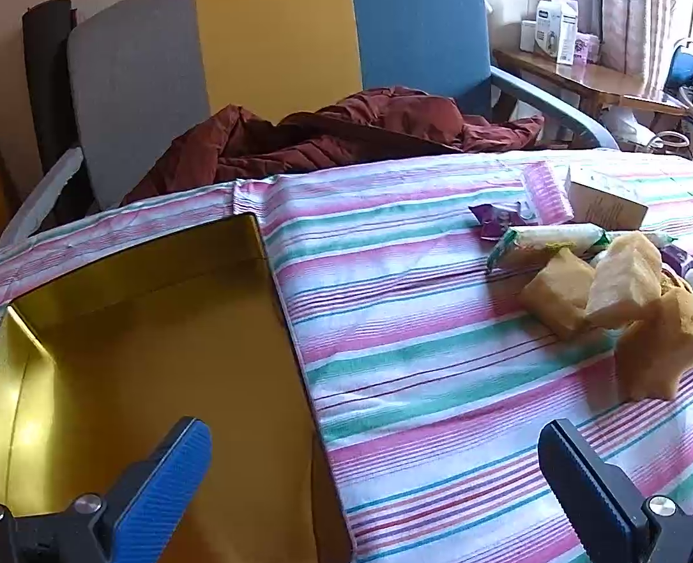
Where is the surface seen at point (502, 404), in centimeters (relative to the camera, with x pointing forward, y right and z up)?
(23.5, 10.2, -8.0)

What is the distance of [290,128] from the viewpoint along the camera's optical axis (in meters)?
0.592

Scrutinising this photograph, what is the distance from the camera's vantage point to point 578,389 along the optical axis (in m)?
0.235

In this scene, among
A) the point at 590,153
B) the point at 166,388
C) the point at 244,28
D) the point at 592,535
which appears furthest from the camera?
the point at 244,28

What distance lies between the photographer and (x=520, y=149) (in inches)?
24.71

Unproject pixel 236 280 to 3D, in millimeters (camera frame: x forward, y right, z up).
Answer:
(340, -98, 1)

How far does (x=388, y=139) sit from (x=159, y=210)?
33.8 centimetres

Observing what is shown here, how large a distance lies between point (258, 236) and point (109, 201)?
34.13 inches

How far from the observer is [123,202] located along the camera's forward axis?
0.558 meters

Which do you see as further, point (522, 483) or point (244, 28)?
point (244, 28)

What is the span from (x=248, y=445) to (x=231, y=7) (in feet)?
3.132

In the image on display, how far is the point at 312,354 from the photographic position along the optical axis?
0.905 feet

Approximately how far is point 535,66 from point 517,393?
1.138 meters

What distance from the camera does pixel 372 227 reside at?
1.277 feet

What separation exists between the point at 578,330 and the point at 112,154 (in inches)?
42.07

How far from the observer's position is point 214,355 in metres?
0.282

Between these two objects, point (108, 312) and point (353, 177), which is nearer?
point (108, 312)

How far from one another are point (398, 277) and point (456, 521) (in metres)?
0.205

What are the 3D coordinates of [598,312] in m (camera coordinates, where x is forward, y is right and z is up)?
(0.234, 0.176, -0.020)

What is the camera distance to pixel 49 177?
2.322 feet

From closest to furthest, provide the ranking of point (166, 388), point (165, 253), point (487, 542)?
point (487, 542)
point (166, 388)
point (165, 253)

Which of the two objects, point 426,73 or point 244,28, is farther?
point 426,73

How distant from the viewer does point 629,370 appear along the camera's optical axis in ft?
0.749
